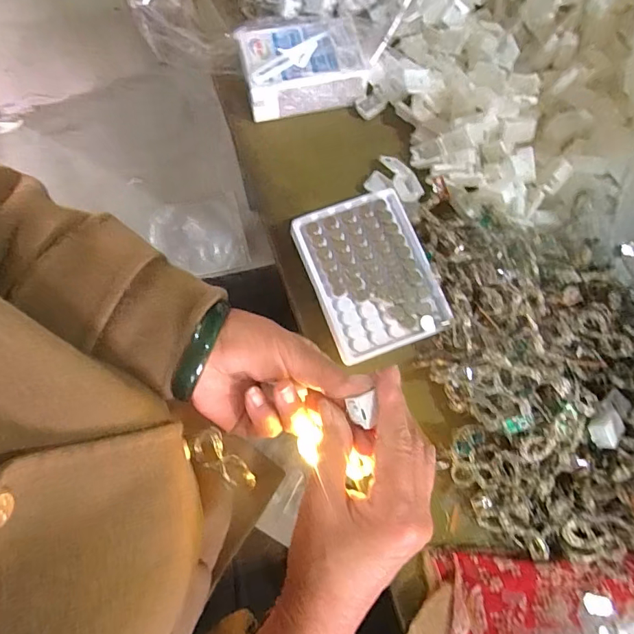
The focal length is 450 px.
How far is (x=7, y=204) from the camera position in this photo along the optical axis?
26.4cm

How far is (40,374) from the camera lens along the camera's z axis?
0.664ft

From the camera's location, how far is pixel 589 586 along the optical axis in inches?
12.66

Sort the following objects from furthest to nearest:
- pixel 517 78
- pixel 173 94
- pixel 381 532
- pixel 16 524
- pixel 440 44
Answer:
pixel 173 94
pixel 440 44
pixel 517 78
pixel 381 532
pixel 16 524

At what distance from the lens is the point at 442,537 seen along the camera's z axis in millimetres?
343

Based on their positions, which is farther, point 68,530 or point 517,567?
point 517,567

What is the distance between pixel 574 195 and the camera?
37.1 centimetres

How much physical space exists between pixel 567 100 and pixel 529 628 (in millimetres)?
419

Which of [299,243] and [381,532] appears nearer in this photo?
[381,532]

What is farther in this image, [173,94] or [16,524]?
[173,94]

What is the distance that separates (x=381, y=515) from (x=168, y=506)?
4.47 inches

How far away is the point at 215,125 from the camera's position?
3.863ft

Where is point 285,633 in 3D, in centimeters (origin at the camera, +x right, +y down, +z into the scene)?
(-1.7, 16.9, 24.0)

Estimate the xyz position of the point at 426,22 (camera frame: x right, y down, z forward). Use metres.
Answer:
(0.101, -0.272, 0.415)

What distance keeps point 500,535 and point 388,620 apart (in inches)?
5.74

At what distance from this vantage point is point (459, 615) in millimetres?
310

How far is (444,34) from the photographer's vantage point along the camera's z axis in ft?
1.345

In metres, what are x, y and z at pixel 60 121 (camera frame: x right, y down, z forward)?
(-0.657, -0.501, 1.151)

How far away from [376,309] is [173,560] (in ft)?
0.728

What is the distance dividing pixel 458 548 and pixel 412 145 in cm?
34.0

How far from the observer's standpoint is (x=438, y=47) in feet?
1.355

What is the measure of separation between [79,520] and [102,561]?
0.021 metres

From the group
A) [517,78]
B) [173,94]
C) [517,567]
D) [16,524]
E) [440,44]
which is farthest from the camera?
[173,94]
